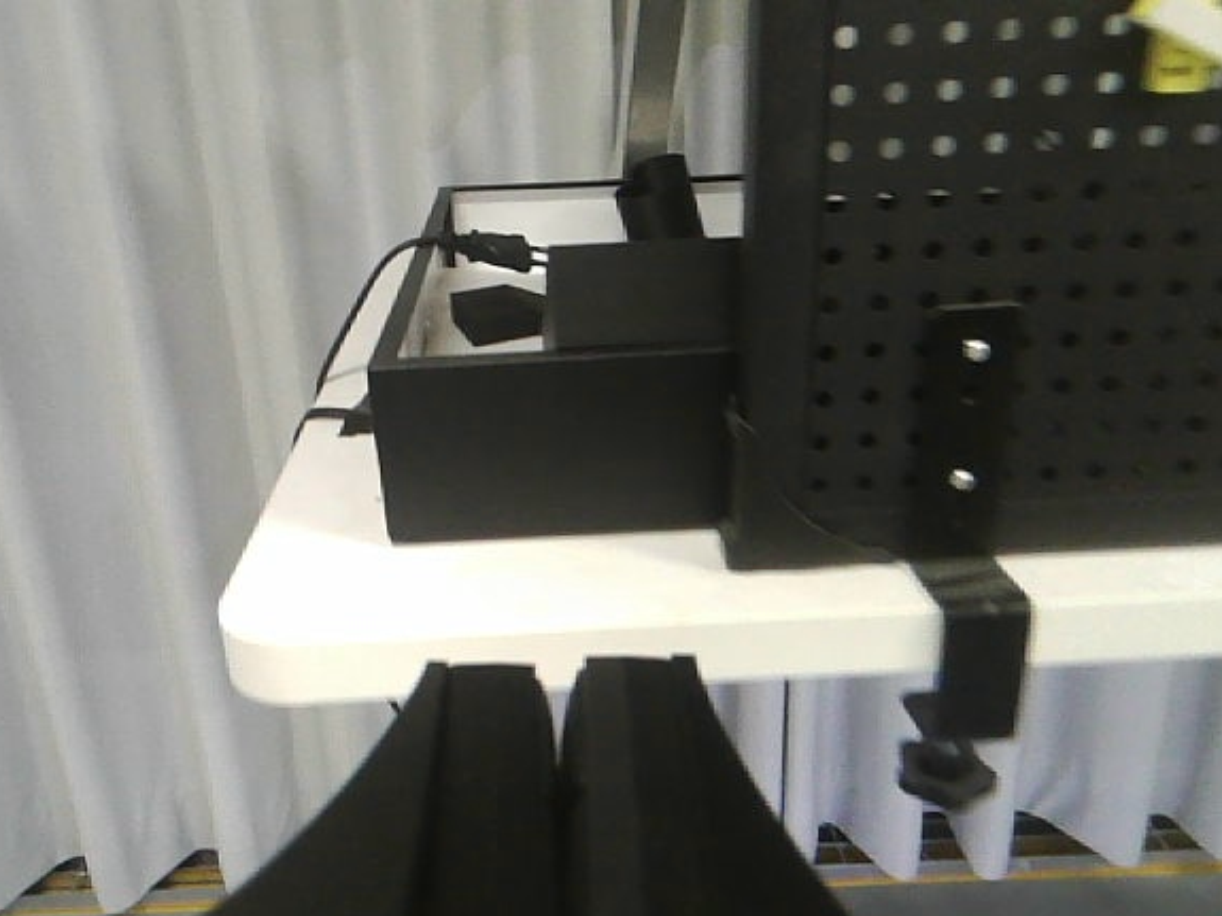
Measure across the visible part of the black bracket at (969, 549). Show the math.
Physical span ≈ 17.8 cm
Edge pixels: (960, 807), (979, 308)
Apparent span = √((979 − 960)² + (807 − 308)²) = 499 px
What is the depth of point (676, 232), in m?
0.684
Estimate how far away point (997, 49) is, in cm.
30.5
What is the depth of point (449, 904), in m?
0.078
